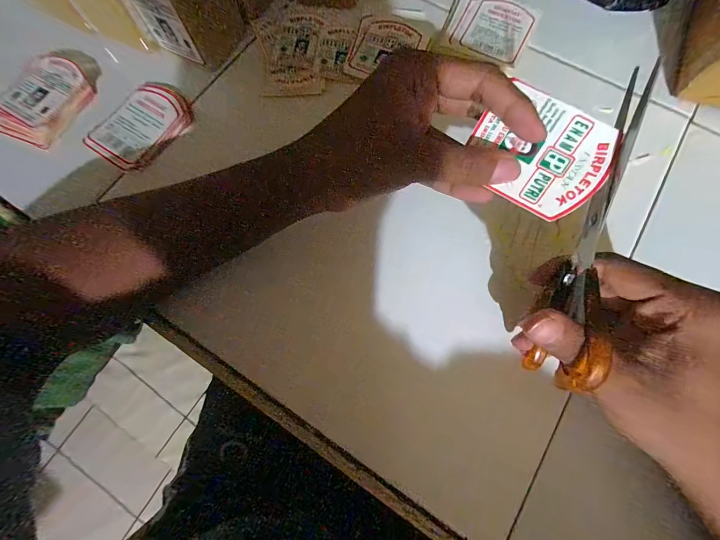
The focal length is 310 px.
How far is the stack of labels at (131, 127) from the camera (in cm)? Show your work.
Opposite edges: (103, 159), (178, 90)
Real size ≈ 9.1 cm
Apparent size = √((178 - 103)² + (159 - 90)²) = 102 px
Distance = focal length · real size / apparent size = 310 · 9.1 / 102 = 27.7 cm
